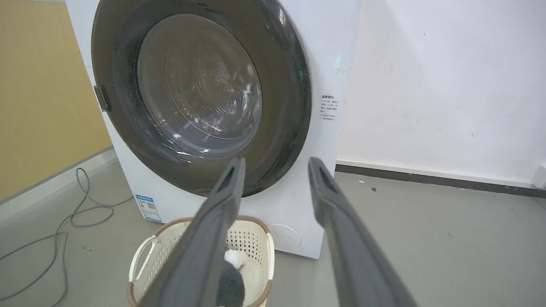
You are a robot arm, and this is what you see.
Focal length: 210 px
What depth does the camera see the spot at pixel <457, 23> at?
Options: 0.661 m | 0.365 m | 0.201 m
0.661 m
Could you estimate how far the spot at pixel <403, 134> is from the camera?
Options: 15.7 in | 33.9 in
33.9 in
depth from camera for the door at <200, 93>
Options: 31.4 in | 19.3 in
19.3 in
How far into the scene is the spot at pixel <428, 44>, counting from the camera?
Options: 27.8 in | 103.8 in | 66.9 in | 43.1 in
27.8 in
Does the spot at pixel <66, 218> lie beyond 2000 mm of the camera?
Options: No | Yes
No
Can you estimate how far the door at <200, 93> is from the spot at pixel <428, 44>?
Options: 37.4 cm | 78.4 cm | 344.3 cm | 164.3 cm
78.4 cm
